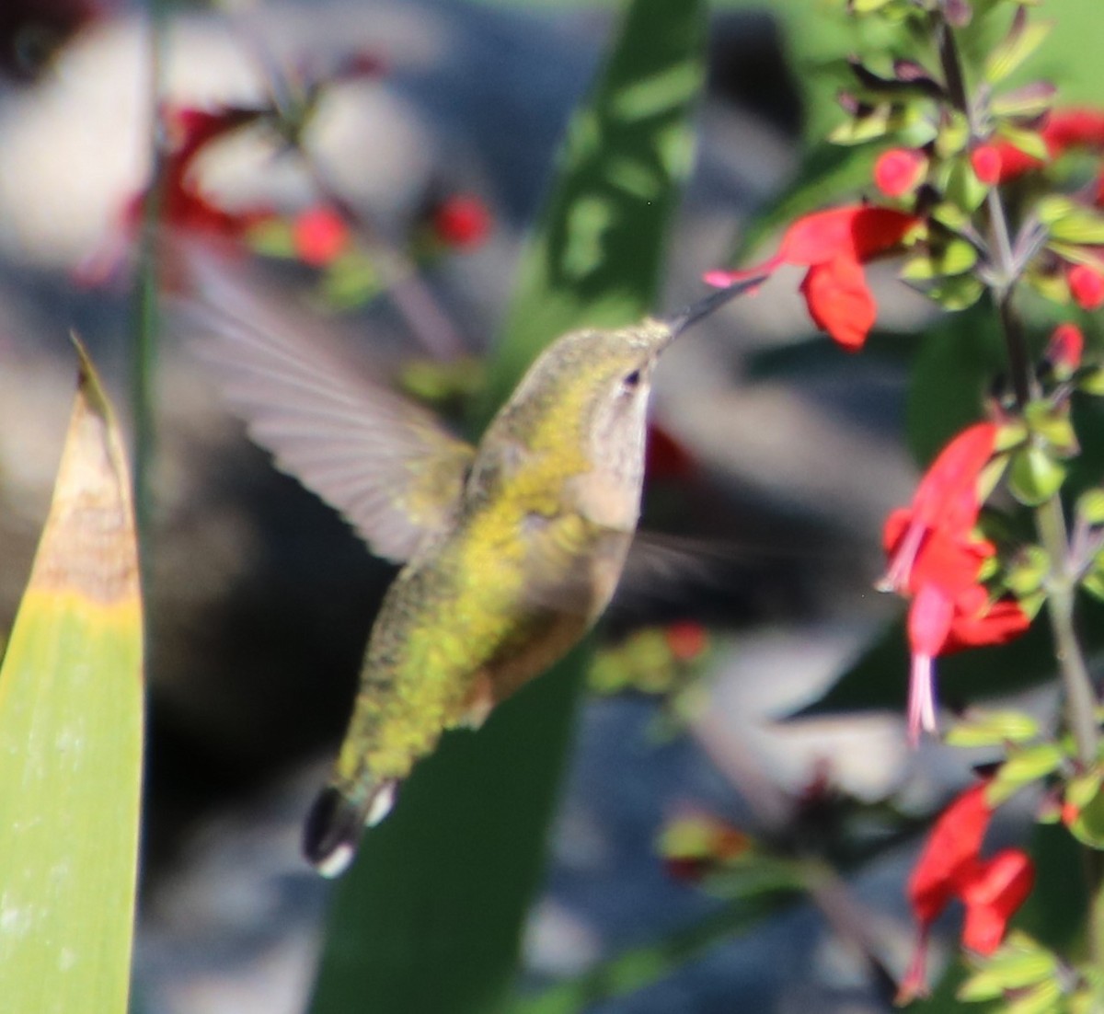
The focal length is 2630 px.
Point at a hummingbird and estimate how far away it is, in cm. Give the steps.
Location: (449, 524)
Endpoints: (339, 872), (559, 338)
Size in the image = √((559 - 339)² + (872 - 338)²) = 578 px
Actual size ≈ 7.2 cm
Depth = focal length · actual size / size in the image = 2630 · 7.2 / 578 = 32.8 cm
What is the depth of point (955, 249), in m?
0.257
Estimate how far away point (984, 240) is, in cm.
26.1
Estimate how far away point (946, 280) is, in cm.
25.9
